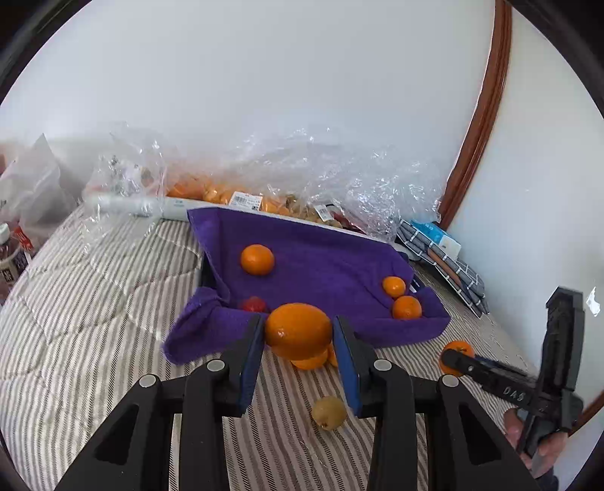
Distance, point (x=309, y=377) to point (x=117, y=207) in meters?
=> 0.325 meters
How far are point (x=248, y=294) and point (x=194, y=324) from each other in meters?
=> 0.091 meters
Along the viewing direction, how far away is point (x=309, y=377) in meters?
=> 0.191 meters
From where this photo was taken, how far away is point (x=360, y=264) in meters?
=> 0.383 meters
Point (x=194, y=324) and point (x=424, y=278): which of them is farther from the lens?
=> point (x=424, y=278)
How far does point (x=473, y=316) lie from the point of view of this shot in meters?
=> 0.388 meters
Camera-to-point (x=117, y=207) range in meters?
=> 0.246 meters
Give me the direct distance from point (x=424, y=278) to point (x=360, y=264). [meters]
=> 0.192 meters
